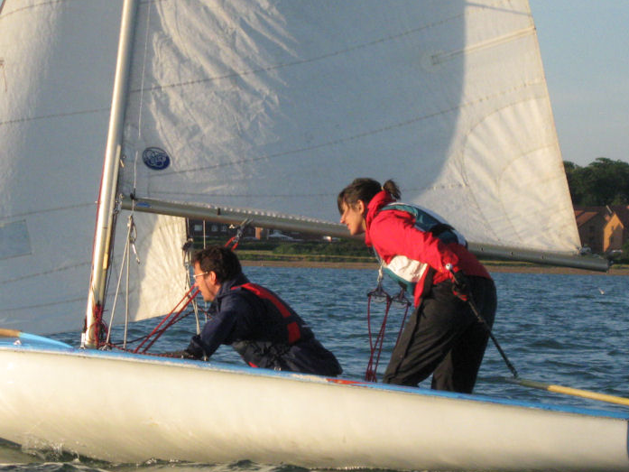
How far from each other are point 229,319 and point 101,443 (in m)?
1.05

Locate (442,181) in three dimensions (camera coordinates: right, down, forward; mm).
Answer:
(642, -271, 10521)

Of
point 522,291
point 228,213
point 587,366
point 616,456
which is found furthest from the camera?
point 522,291

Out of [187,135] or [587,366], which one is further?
[587,366]

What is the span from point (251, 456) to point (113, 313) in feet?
6.39

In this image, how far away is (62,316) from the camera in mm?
11052

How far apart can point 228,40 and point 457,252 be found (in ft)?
8.56

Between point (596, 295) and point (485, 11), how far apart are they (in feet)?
138

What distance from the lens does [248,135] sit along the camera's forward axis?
10.4 metres

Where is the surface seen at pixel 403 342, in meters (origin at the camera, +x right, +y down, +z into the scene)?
(0.36, 0.43, 8.39)

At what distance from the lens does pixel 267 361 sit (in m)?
8.91

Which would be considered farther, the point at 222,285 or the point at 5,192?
the point at 5,192

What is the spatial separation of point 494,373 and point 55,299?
5872mm

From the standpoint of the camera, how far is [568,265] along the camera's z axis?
9.96 m

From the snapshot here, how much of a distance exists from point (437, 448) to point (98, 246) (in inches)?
101

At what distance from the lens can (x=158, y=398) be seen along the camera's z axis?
345 inches

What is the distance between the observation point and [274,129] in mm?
10459

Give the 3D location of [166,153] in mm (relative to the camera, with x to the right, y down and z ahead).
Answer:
(-720, -399, 10197)

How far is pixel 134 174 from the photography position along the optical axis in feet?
33.1

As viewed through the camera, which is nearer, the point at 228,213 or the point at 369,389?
the point at 369,389

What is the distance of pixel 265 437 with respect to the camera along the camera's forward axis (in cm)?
863

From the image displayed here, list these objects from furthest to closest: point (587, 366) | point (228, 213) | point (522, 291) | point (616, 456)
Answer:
1. point (522, 291)
2. point (587, 366)
3. point (228, 213)
4. point (616, 456)

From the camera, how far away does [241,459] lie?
29.1 feet
